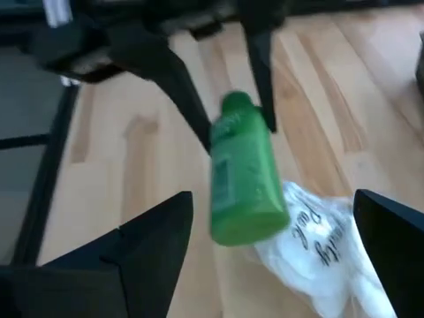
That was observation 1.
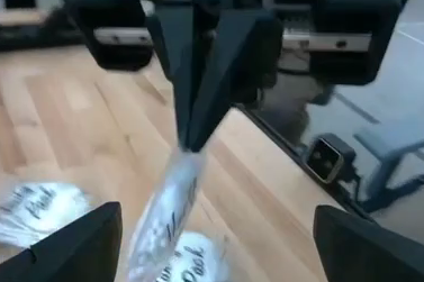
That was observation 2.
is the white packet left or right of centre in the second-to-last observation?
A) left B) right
B
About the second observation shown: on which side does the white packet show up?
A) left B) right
A
